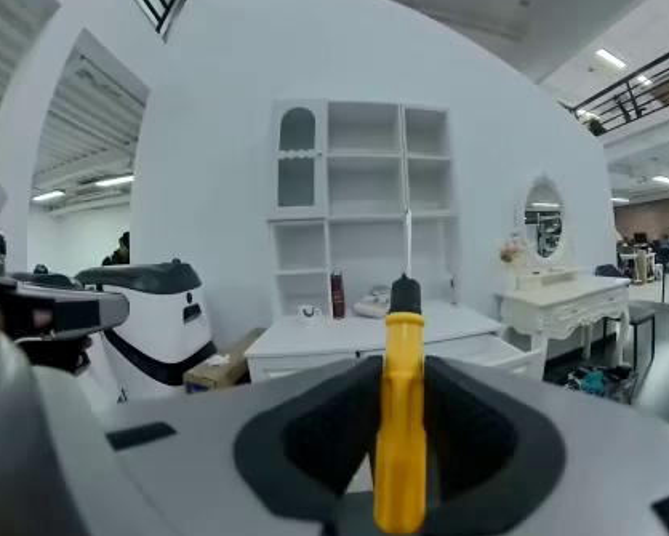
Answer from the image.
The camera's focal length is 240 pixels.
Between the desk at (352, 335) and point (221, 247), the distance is 0.99 meters.
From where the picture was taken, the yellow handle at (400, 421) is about 0.10 meters away.
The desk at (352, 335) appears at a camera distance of 1.01 meters.
